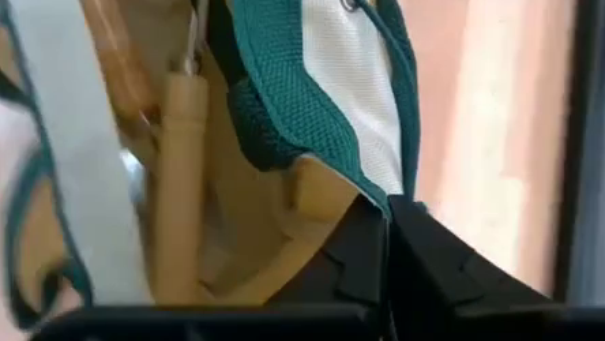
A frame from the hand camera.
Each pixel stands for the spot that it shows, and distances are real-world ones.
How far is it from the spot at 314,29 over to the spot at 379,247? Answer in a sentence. As the crow flies, the spot at 314,29 to the spot at 379,247 is 5.9 centimeters.
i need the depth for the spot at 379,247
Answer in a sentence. The distance between the lens and the spot at 379,247 is 7.7 centimeters.
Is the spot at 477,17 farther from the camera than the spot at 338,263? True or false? true
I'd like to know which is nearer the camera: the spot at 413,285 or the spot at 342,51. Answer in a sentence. The nearer to the camera, of the spot at 413,285 and the spot at 342,51, is the spot at 413,285.
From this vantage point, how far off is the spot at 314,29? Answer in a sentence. In this image, the depth of the spot at 314,29 is roughly 10.8 centimeters.
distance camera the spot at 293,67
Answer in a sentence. In camera coordinates, the spot at 293,67 has a depth of 10.7 centimeters.
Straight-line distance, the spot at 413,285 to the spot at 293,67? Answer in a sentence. The spot at 293,67 lies at a distance from the spot at 413,285 of about 5.8 centimeters.
